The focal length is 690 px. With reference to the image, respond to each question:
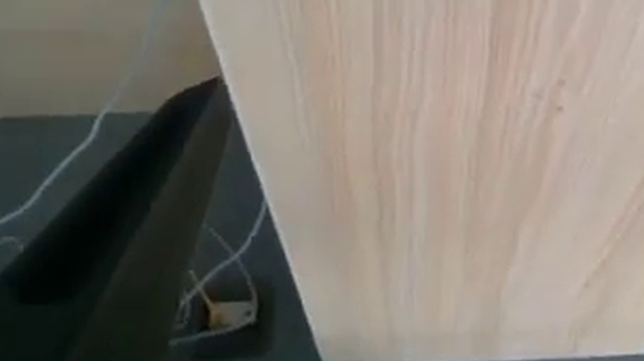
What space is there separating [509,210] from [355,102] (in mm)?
232

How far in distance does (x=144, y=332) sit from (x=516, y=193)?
56.1cm

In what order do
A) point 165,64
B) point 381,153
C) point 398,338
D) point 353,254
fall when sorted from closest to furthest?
point 381,153 → point 353,254 → point 398,338 → point 165,64

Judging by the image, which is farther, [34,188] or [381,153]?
[34,188]

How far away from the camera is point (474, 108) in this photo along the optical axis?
1.649 feet

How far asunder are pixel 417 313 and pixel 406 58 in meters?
0.483

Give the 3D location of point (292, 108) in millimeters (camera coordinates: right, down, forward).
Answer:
(-18, -51, 498)

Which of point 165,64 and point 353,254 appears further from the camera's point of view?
point 165,64

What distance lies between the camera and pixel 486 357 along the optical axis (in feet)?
3.335

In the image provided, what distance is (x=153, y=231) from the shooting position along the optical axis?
93 millimetres

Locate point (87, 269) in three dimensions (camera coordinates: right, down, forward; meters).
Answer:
(-0.026, 0.010, 0.087)

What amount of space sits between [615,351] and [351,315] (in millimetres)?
471

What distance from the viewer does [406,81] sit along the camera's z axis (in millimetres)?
473

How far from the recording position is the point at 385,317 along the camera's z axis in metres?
0.870

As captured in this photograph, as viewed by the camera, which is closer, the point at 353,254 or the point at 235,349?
the point at 353,254

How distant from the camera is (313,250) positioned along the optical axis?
0.699 meters

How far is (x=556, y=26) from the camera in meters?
0.427

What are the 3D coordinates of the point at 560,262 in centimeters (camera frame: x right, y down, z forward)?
(26.6, 9.3, 75.4)

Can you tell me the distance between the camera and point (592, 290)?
0.828 meters

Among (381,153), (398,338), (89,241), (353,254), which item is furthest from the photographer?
(398,338)

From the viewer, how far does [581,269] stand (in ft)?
2.538

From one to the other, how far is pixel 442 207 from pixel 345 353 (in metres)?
0.407

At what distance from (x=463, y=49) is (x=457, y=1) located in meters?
0.046
